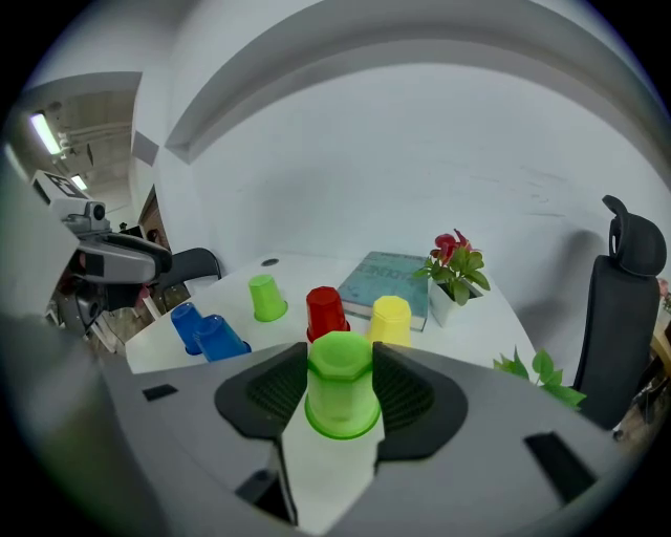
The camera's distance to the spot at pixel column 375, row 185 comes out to 39.6 cm.
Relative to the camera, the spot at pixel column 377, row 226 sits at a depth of 44.5 cm.
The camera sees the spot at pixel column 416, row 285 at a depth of 30.3 cm.
